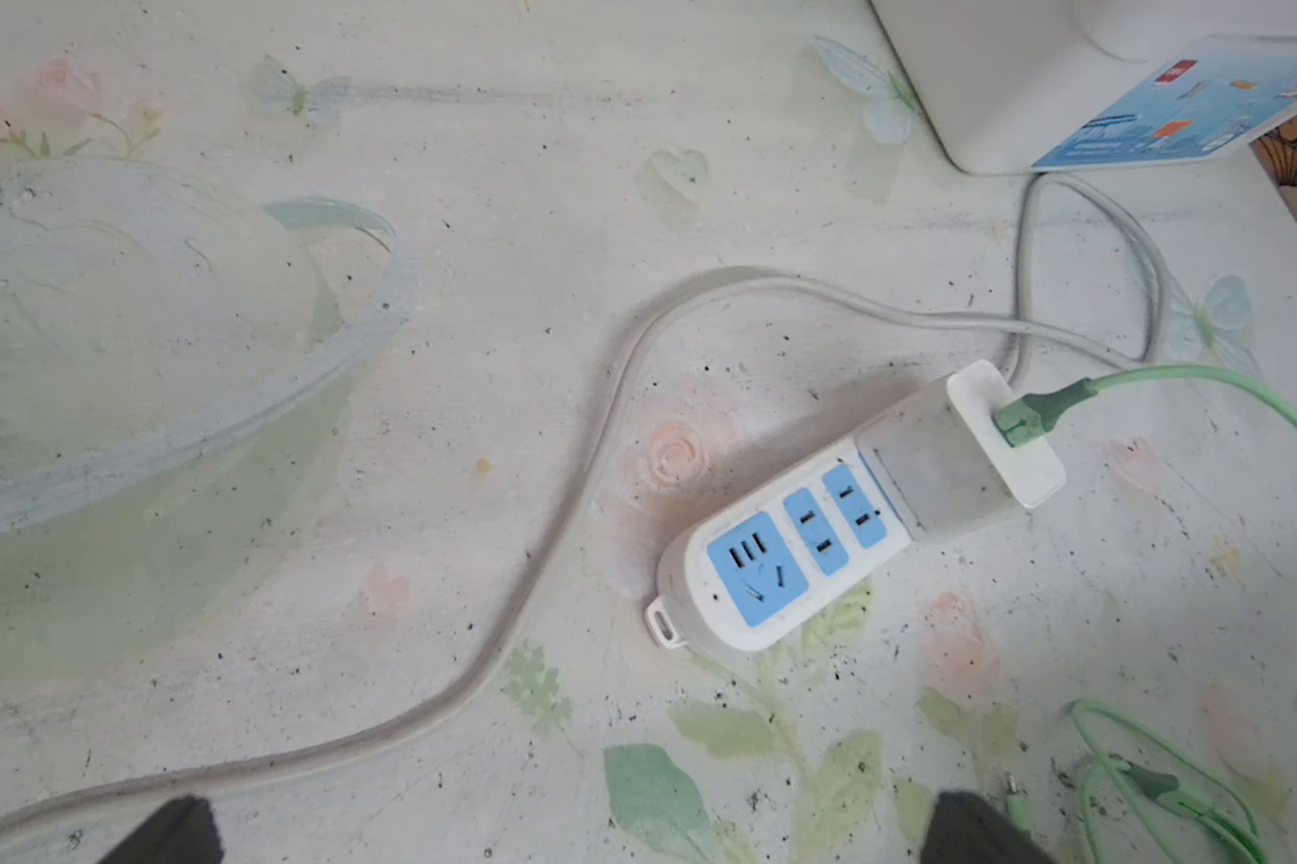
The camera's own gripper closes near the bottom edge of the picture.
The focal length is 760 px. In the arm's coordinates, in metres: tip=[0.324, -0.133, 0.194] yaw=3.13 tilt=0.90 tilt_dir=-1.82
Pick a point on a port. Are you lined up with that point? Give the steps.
Port: at (804, 511)
Where the gripper would land if lowered straight down: (421, 789)
Error right in the image ≈ 0.150 m
Error up in the image ≈ 0.100 m
Image right, in the arm's axes = (cos(yaw), sin(yaw)) = (cos(3.13), sin(3.13)) = (-1.000, 0.012)
Image up, in the arm's axes = (-sin(yaw), cos(yaw)) = (-0.012, -1.000)
Move = error right · image right + error up · image up = 0.150 · (-1.000, 0.012) + 0.100 · (-0.012, -1.000) = (-0.151, -0.098) m
New position = tip + move = (0.324, -0.133) + (-0.151, -0.098) = (0.173, -0.231) m
Length of the move = √((-0.151)² + (-0.098)²) = 0.180 m
Lined up (within 0.02 m)? 0.180 ≥ 0.02, so no
